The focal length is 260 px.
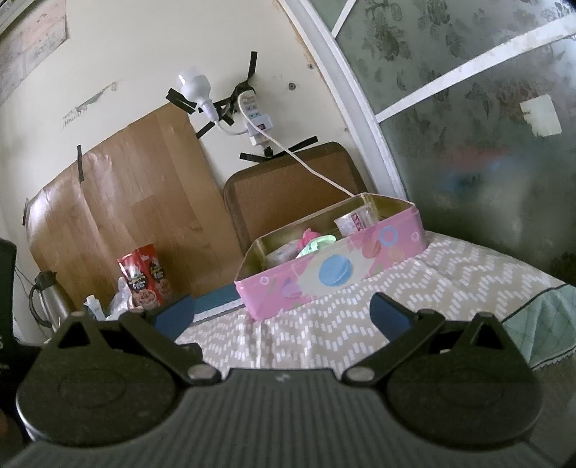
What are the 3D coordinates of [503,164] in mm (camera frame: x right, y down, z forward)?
(349, -103, 300)

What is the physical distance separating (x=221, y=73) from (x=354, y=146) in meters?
0.442

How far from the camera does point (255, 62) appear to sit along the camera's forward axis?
667mm

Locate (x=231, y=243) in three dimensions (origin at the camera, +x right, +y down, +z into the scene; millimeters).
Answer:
(-138, 38, 721)

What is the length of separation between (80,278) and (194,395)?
0.922 meters

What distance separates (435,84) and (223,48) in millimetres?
605

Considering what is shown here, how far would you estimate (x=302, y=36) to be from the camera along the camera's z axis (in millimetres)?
651

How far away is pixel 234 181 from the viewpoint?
0.693 m

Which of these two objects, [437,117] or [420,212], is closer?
[437,117]

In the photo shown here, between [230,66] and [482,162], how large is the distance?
68.5 centimetres

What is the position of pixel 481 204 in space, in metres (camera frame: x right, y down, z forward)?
(0.375, -0.047, 0.394)

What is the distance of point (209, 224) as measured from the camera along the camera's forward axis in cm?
70.9

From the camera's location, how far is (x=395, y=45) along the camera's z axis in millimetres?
399

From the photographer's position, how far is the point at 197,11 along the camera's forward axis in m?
0.614

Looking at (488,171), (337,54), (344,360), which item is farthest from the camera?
(337,54)

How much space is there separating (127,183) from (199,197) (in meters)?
0.230

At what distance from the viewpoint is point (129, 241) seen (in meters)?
0.694

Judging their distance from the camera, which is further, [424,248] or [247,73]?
[247,73]

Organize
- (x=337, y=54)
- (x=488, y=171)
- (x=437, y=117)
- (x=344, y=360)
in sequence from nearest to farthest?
1. (x=344, y=360)
2. (x=488, y=171)
3. (x=437, y=117)
4. (x=337, y=54)

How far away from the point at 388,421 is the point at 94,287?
0.933 metres

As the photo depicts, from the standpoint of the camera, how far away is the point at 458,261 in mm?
279

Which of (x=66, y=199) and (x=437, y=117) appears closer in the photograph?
(x=437, y=117)

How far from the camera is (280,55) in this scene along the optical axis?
2.207ft
